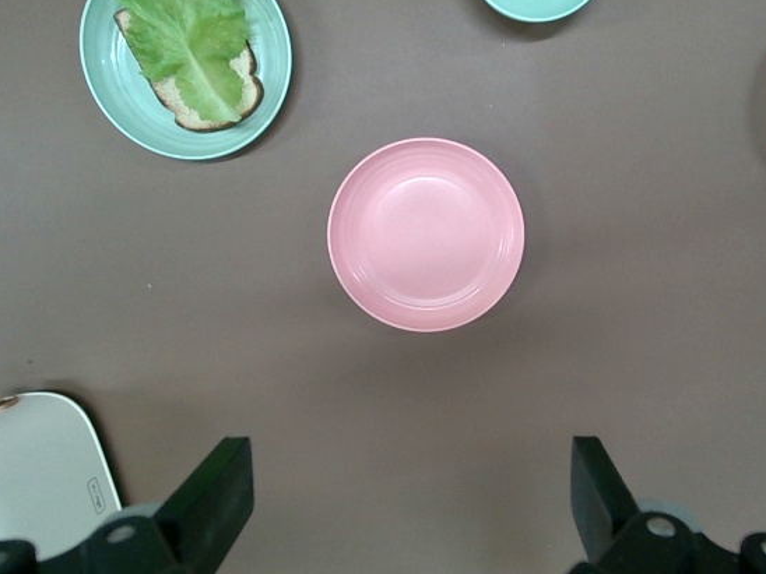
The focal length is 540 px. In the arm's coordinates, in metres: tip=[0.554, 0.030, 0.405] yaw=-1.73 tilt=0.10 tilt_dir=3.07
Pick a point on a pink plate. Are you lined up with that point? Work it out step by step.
Pink plate: at (425, 221)
Going straight down, the gripper lands at: (433, 230)
Offset right in the picture ~ -0.009 m
Offset up in the picture ~ 0.010 m
Picture right, in the arm's axes = (cos(yaw), sin(yaw)) = (cos(-1.73), sin(-1.73)) = (-0.159, -0.987)
Picture up, in the arm's axes = (-sin(yaw), cos(yaw)) = (0.987, -0.159)
Move = offset right * picture right + offset up * picture up = -0.009 * (-0.159, -0.987) + 0.010 * (0.987, -0.159) = (0.011, 0.007) m
Goal = tip + move = (0.554, 0.030) + (0.011, 0.007) = (0.565, 0.037) m
Distance to move = sqrt(0.011**2 + 0.007**2) = 0.013 m
Lined up (within 0.02 m)? 0.013 < 0.02, so yes
